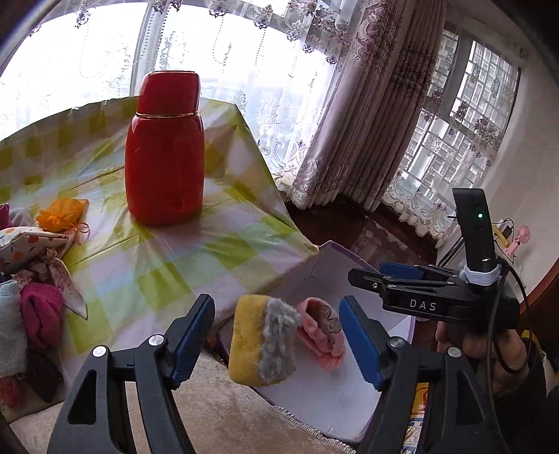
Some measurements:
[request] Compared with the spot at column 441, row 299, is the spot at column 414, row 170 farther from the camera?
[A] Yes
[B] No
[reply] [A] Yes
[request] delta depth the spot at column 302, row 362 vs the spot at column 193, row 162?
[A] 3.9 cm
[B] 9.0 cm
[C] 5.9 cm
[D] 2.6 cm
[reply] [C] 5.9 cm
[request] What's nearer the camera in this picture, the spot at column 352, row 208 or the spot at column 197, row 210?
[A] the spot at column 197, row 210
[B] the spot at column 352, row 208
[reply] [A] the spot at column 197, row 210
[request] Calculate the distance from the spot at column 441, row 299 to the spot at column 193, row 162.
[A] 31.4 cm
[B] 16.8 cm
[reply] [A] 31.4 cm
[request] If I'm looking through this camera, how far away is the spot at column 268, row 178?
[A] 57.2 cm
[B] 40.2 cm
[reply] [B] 40.2 cm
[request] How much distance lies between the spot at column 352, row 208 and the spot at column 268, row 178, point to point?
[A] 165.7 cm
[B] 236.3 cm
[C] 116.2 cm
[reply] [A] 165.7 cm
